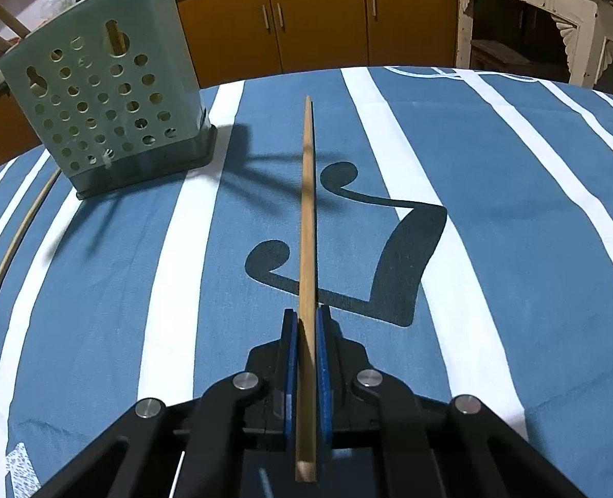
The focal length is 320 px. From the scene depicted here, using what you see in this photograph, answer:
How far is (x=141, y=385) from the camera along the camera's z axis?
11.8cm

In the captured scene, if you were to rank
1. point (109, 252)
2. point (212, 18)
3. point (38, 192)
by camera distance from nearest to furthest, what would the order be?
point (109, 252), point (38, 192), point (212, 18)

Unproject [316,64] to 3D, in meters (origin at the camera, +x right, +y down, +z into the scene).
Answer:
(0.042, -0.780, 1.181)

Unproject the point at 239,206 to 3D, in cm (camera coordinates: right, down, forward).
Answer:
(-3.9, -2.5, 18.1)

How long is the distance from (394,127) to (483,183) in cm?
8.1

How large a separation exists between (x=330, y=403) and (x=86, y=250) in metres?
0.187

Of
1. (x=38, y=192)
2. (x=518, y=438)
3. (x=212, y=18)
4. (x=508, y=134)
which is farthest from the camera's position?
(x=212, y=18)

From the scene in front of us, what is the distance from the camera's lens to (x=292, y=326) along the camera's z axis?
0.359 ft

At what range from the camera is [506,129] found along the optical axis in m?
0.208

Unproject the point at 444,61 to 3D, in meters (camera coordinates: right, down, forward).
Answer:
(0.622, -0.836, 1.146)

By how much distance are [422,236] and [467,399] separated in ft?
0.321

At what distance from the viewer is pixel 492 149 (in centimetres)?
19.3

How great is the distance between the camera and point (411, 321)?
0.125m

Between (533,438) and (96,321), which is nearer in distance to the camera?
(533,438)

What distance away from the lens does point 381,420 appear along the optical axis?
0.214 feet

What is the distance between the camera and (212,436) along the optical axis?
0.059 metres

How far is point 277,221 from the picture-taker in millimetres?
170

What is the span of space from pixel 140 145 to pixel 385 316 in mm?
190

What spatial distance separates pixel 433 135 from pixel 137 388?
0.239 metres

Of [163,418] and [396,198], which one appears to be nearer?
[163,418]

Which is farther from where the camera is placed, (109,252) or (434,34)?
(434,34)

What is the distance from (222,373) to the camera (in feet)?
0.395

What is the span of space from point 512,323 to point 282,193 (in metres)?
0.141
